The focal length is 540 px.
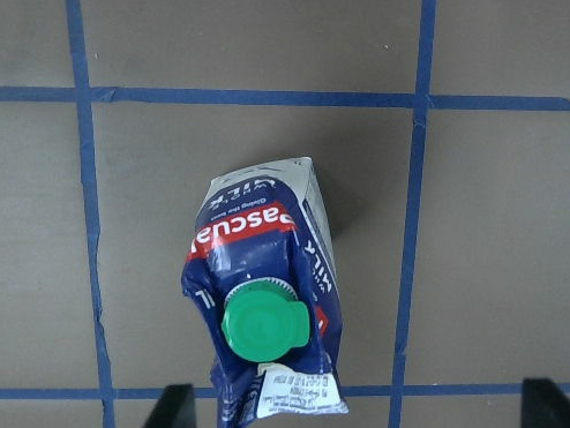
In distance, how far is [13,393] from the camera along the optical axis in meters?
0.449

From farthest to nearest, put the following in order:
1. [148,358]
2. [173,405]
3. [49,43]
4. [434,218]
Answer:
[148,358]
[434,218]
[49,43]
[173,405]

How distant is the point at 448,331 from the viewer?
43.4 centimetres

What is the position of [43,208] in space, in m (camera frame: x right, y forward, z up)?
(-0.176, 0.402, 0.004)

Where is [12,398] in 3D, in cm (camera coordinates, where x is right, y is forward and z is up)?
(-22.1, 45.0, -14.9)

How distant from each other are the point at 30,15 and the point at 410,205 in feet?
0.966

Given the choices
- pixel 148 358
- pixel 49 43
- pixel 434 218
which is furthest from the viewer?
pixel 148 358

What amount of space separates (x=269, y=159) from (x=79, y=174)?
0.137 meters

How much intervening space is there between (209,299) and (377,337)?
0.808ft

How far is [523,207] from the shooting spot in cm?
40.1

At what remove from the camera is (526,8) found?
358mm

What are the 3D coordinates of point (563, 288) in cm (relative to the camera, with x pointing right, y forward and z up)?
(22.4, 42.2, -6.1)

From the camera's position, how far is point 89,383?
44.6 cm

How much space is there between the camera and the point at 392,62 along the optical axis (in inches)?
14.56

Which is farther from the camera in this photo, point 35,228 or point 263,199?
point 35,228

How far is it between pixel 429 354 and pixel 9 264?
336 millimetres

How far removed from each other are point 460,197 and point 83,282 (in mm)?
294

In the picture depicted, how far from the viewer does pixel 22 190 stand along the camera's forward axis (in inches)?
15.66

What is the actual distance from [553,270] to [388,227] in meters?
0.139

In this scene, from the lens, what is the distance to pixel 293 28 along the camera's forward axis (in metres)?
0.363

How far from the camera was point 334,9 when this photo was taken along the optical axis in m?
0.359

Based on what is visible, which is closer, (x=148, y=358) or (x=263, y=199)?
(x=263, y=199)

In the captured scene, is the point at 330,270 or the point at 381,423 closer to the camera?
the point at 330,270
